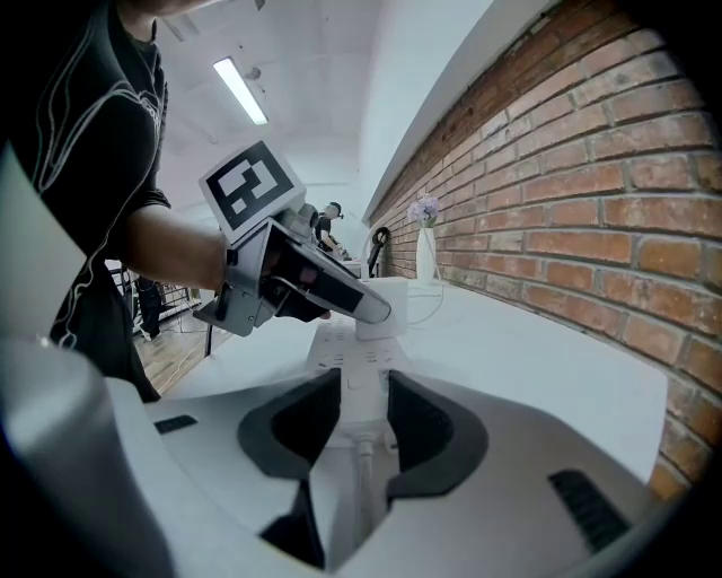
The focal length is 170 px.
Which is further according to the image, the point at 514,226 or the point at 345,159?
the point at 345,159

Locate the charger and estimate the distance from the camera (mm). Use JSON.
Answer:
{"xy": [394, 325], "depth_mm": 173}

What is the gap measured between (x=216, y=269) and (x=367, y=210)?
7.262ft

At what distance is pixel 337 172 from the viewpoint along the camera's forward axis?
8.646 ft

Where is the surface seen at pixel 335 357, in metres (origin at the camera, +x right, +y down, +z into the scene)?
(-0.023, 0.060, 0.141)

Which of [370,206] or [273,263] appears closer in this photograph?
[273,263]

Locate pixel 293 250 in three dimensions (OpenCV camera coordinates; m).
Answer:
(-0.051, -0.029, 0.122)

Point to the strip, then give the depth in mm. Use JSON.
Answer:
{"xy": [350, 357], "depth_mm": 141}

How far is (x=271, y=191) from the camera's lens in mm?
100

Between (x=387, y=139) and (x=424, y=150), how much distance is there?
316mm

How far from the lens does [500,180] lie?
339mm

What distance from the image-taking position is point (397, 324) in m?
0.173

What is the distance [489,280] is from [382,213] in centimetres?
155.5

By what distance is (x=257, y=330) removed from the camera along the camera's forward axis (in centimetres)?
27.4

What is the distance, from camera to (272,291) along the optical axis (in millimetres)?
155

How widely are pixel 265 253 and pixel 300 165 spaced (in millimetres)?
3418

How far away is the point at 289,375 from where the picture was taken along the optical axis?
0.167 metres

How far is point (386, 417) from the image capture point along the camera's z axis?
9.5cm

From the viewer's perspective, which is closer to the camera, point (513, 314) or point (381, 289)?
point (381, 289)
